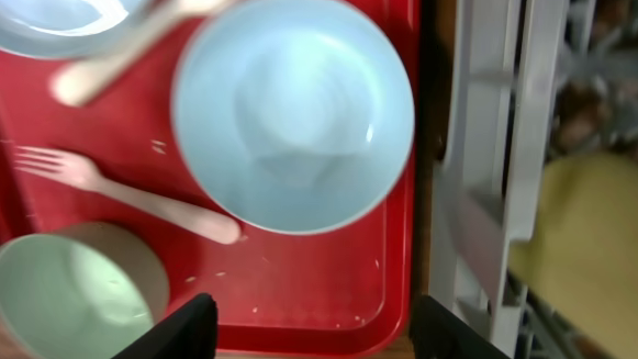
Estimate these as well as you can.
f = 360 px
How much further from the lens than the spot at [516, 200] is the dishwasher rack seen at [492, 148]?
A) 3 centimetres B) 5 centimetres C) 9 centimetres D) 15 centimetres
A

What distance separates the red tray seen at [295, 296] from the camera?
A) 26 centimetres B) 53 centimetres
A

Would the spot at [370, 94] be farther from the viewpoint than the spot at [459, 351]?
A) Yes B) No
A

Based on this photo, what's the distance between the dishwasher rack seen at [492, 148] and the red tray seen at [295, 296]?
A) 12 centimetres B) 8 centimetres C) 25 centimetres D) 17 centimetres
D

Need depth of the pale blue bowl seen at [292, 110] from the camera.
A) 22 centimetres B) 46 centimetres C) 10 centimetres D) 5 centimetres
A

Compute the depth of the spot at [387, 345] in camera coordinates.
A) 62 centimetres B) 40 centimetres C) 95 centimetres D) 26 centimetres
D

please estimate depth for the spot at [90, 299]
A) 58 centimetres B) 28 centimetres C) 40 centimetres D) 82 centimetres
B

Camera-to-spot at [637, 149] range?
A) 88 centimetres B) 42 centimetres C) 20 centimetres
C

